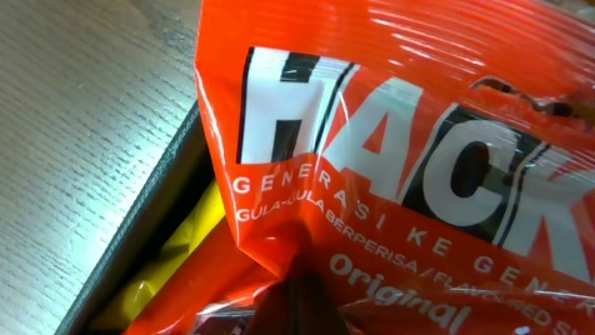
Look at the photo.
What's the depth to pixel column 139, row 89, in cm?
Looks like 15.1 cm.
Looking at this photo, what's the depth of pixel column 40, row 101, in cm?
15.7 cm.
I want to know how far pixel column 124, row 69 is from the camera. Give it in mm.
Its depth is about 149 mm.
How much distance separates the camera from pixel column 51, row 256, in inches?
Approximately 7.1 in.
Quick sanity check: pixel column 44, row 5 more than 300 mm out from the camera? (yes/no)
No
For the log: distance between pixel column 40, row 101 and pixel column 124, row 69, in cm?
About 3.9 cm, straight-line.
